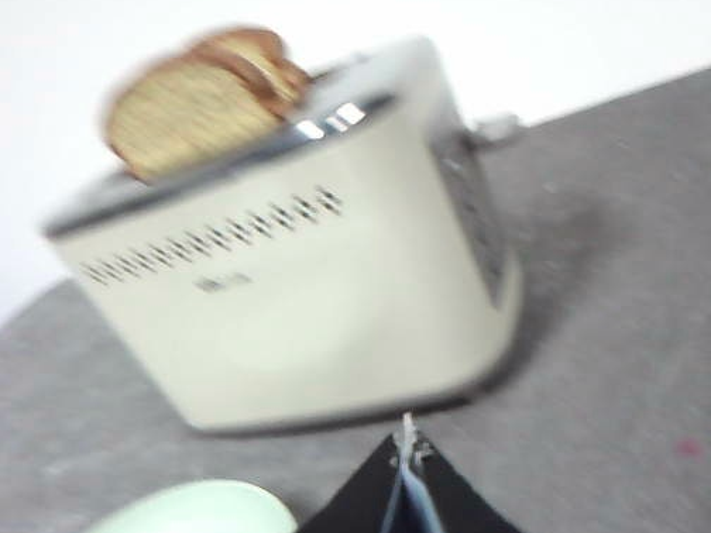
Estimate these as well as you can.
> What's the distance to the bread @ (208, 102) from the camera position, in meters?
About 0.320m from the camera.
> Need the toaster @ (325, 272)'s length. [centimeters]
Maybe 24.3cm.
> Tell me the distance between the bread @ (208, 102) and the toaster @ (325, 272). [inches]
Just about 4.0in.
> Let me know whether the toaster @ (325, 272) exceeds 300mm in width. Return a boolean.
False
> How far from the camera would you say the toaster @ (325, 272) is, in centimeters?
Its depth is about 33.1cm.
